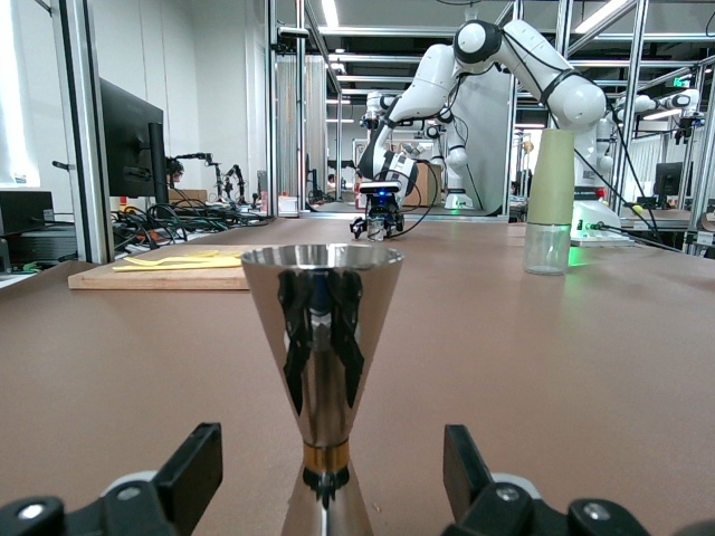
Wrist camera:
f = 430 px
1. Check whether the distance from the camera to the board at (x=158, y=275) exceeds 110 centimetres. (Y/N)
N
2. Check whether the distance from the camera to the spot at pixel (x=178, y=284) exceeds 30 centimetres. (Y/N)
Y
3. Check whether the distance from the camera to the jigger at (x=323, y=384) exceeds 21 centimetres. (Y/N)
N
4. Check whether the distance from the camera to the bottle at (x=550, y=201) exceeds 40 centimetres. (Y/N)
Y
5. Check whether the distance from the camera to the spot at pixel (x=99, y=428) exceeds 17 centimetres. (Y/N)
Y
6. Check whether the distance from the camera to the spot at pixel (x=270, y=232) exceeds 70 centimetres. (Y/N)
Y
